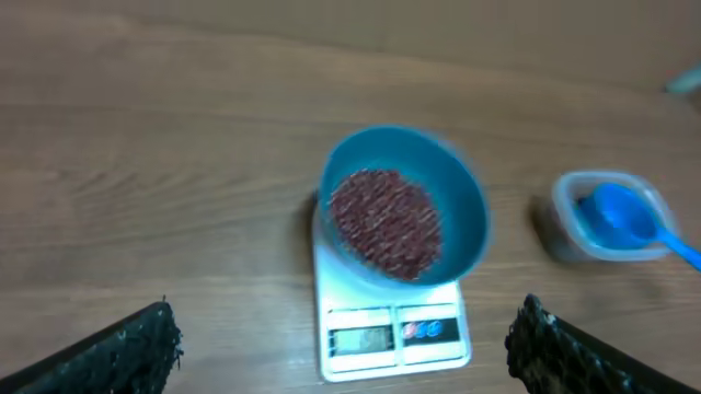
### Give the depth of the surface at (682, 39) relative to the camera. [mm]
Maybe 675 mm.

### From the camera's point of view, is the surface at (402, 316) or the surface at (377, 50) farther away?
The surface at (377, 50), it's more distant.

### Please give distance of the surface at (645, 105) from the surface at (402, 316). [mm]
Close to 727 mm.

